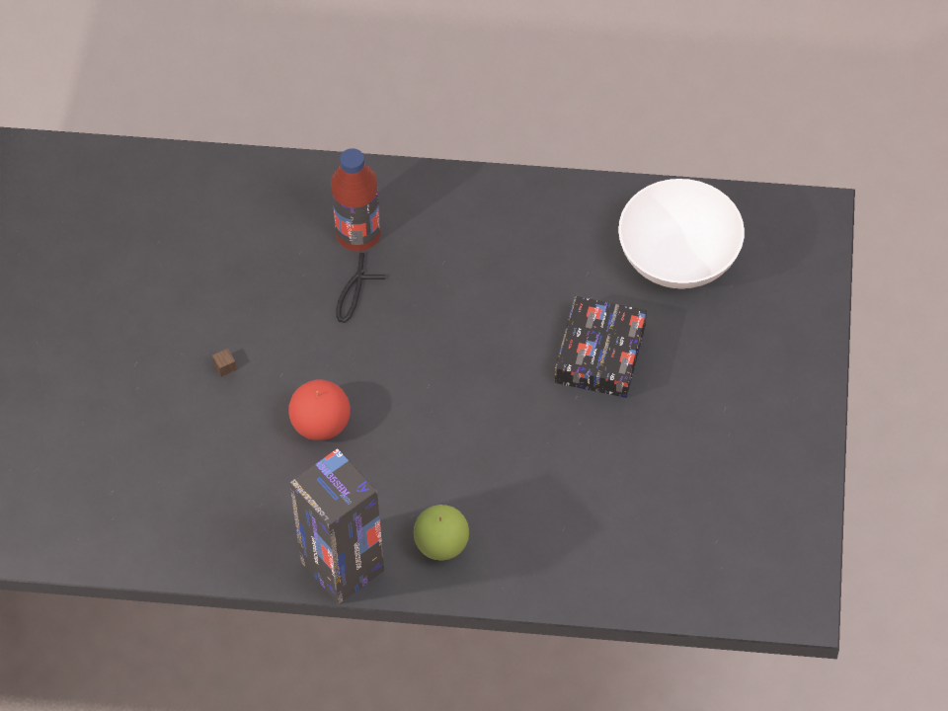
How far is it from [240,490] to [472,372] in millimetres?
333

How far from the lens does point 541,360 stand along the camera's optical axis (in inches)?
141.61

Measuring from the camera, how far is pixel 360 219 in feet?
11.899

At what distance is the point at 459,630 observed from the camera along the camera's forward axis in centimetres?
426.3

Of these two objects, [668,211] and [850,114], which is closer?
[668,211]

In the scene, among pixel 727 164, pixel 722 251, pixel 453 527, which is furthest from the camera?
pixel 727 164

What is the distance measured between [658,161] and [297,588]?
1503mm

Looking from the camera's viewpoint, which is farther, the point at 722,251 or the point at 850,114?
the point at 850,114

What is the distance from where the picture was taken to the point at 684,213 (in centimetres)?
369.1

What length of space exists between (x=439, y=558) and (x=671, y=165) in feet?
4.750

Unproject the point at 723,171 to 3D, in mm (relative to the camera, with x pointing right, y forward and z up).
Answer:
(414, 4695, 306)

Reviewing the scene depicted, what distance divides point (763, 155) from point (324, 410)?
1.450 m

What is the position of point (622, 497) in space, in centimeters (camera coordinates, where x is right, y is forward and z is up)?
(18.3, 349.3, -17.5)

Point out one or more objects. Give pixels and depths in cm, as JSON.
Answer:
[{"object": "box", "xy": [600, 347], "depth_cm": 356.2}]

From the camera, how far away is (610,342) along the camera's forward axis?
356.6 centimetres

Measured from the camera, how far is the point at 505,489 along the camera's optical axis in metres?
3.501

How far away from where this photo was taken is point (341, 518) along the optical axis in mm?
3258

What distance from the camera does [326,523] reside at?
3.252 m
